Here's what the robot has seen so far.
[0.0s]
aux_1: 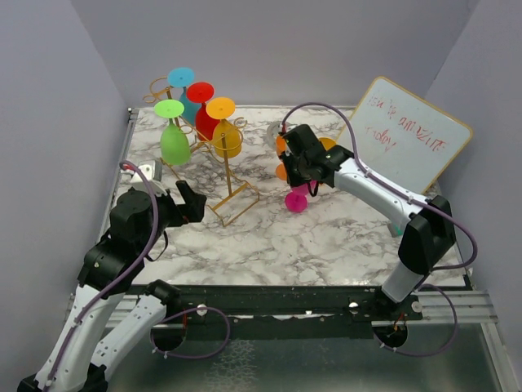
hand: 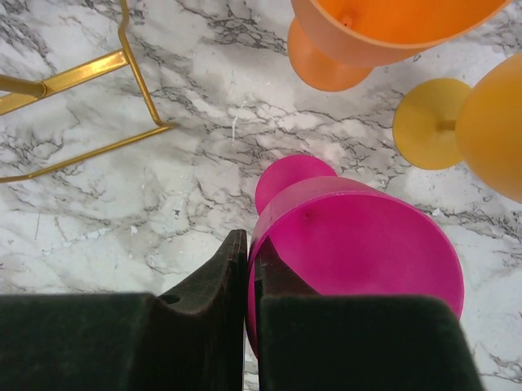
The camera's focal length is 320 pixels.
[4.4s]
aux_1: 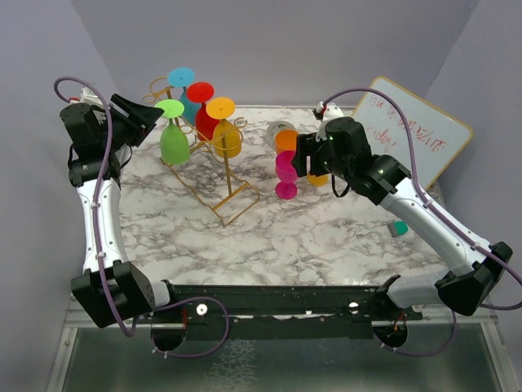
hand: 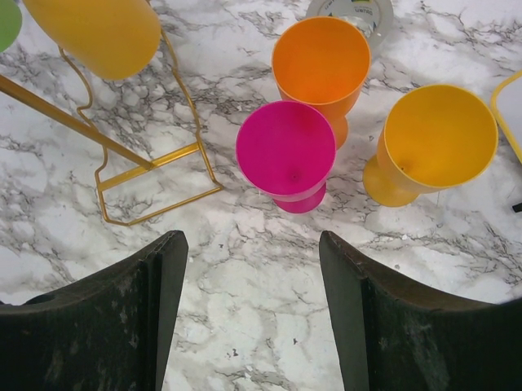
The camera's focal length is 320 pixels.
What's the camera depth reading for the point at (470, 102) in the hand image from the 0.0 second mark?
Roughly 6.1 inches
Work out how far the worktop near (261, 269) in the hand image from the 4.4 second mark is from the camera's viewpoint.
Roughly 16.5 inches
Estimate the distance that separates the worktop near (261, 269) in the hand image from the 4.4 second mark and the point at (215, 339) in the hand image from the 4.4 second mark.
Roughly 4.3 inches
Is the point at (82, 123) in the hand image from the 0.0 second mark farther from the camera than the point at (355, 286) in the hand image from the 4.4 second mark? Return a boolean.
True
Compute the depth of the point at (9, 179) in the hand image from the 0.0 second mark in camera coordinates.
Roughly 11.8 inches
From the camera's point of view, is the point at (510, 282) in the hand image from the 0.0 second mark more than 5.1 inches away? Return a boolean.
True
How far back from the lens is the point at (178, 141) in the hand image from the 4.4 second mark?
Roughly 18.3 inches
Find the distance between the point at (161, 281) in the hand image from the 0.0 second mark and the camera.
Roughly 12.4 inches
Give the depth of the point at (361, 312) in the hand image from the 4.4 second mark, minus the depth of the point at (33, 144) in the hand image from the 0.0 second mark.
-8.2 inches
